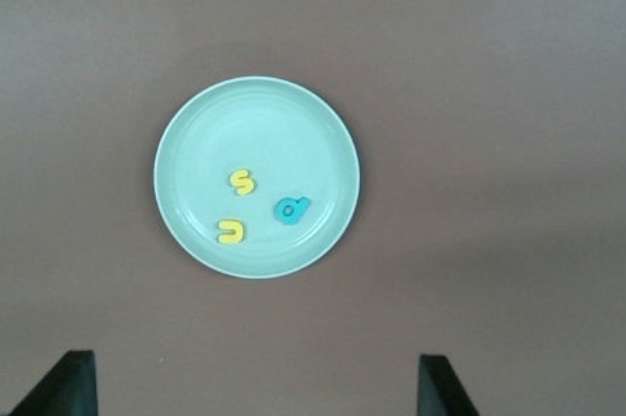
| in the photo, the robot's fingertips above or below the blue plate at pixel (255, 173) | below |
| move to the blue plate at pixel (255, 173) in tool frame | 2.8 cm to the left, 0.9 cm up and 39.0 cm forward |
